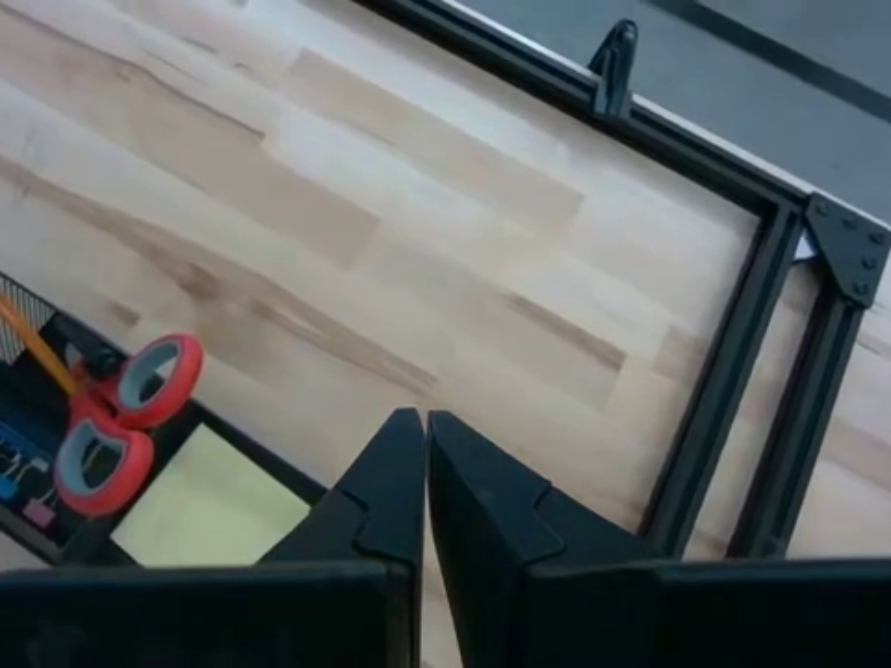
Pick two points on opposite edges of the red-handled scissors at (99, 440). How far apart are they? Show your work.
Actual size ≈ 6.7 cm
Edges: (66, 503), (150, 344)
Size in pixels = √((150 − 66)² + (503 − 344)²) = 180 px
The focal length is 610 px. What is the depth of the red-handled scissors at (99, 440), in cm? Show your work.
Depth = focal length × actual size / size in pixels = 610 × 6.7 / 180 = 22.7 cm
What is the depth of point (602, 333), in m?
0.395
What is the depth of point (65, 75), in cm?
41.0
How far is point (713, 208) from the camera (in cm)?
42.6
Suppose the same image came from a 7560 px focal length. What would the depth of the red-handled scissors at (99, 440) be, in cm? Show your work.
Depth = focal length × actual size / size in pixels = 7560 × 6.7 / 180 = 281.4 cm
